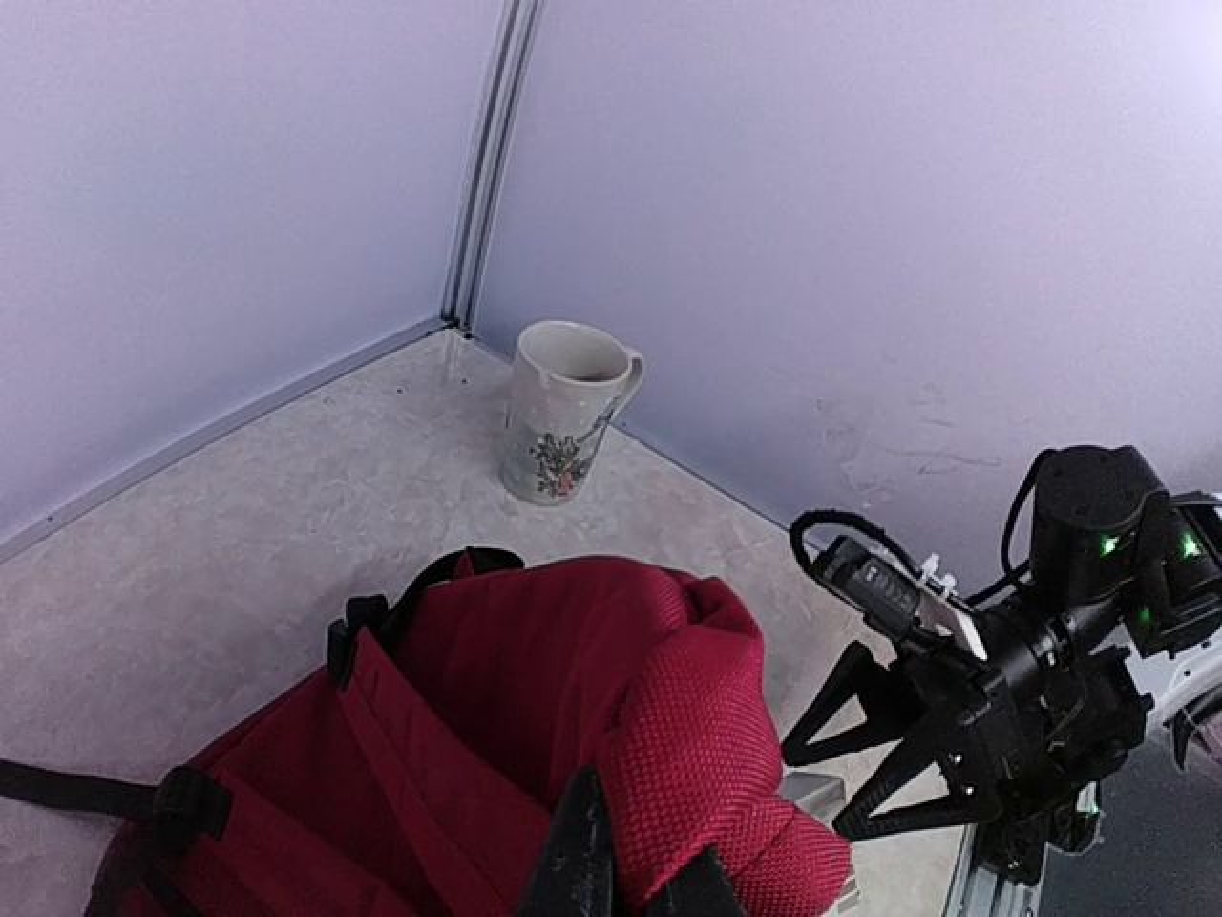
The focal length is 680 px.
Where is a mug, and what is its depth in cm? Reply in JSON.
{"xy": [562, 428], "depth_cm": 53.0}
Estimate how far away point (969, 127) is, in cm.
46.9
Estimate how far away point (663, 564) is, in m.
0.575
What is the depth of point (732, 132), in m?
0.579
